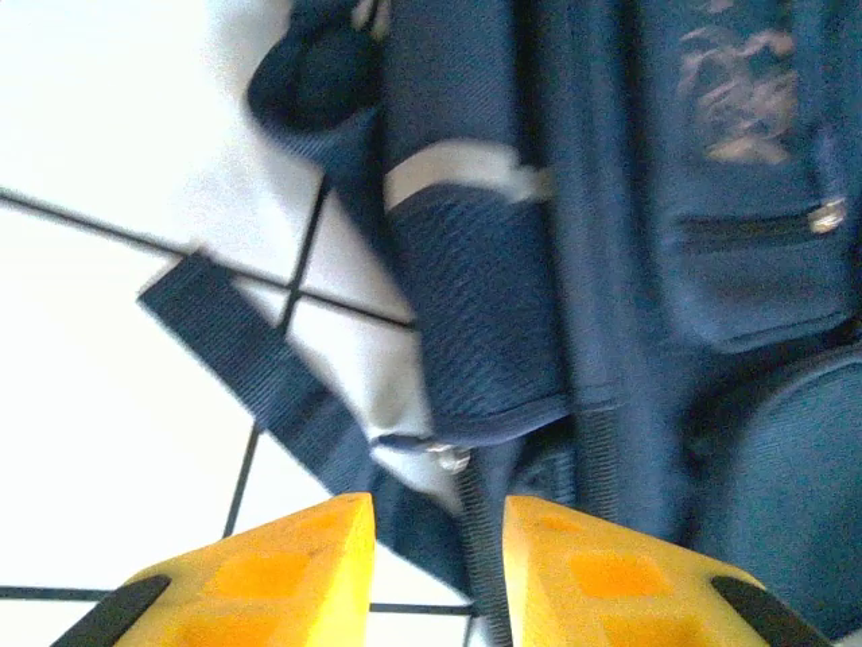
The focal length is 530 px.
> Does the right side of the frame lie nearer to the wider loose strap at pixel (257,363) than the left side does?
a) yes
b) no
b)
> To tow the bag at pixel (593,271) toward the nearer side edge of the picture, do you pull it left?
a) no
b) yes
a)
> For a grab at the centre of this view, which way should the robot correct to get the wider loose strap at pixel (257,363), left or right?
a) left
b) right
a)
